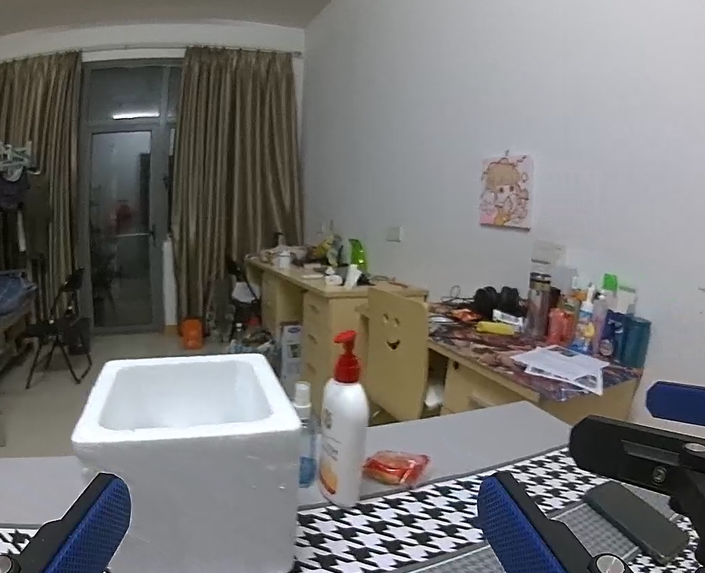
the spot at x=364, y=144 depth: 2802 millimeters
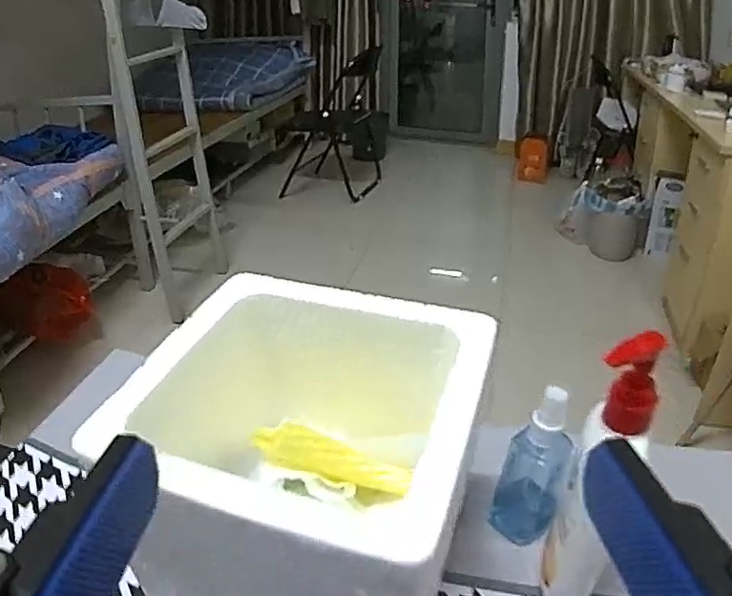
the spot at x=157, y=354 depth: 306 millimeters
